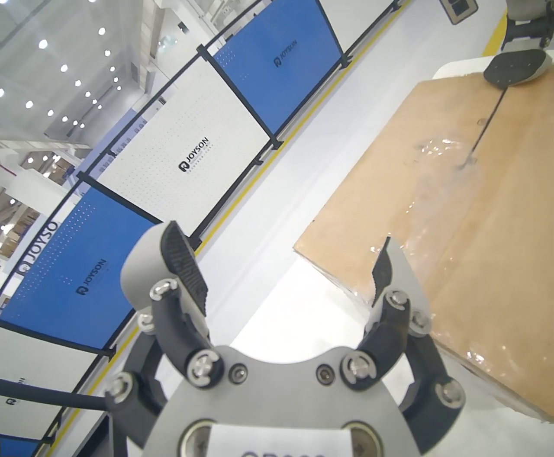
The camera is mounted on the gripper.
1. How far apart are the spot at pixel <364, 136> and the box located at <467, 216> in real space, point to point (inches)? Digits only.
68.7
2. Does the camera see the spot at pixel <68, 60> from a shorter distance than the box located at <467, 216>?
No.
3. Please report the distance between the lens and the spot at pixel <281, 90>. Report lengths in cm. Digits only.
237.7
